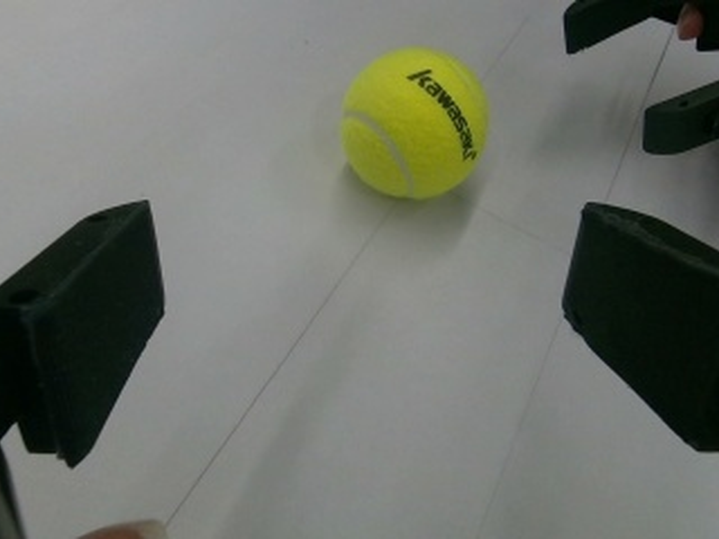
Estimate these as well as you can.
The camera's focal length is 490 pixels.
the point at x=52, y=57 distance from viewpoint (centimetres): 26.8
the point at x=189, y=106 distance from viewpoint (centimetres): 26.2
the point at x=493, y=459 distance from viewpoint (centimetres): 18.6
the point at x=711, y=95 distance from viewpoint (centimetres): 18.9
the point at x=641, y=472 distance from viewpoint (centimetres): 19.2
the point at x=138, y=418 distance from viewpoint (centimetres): 17.3
